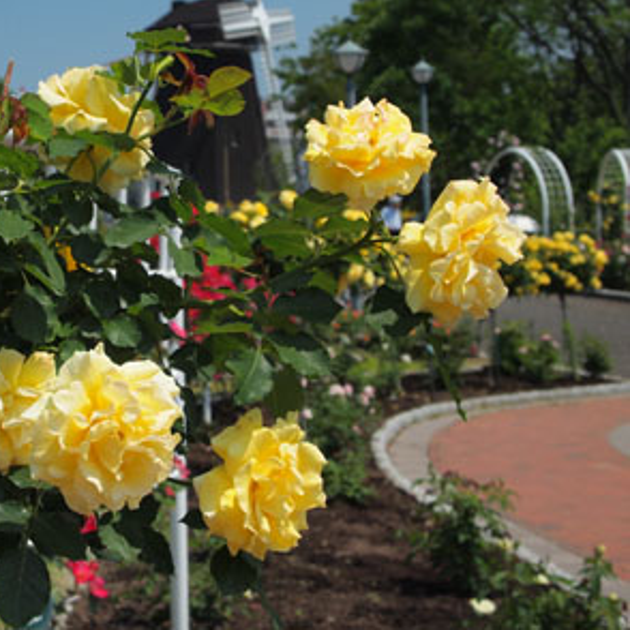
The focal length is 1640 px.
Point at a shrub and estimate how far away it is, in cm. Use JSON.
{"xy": [461, 530], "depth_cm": 456.8}
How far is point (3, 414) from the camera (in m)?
3.335
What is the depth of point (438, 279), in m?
3.384
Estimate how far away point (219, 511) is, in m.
3.373
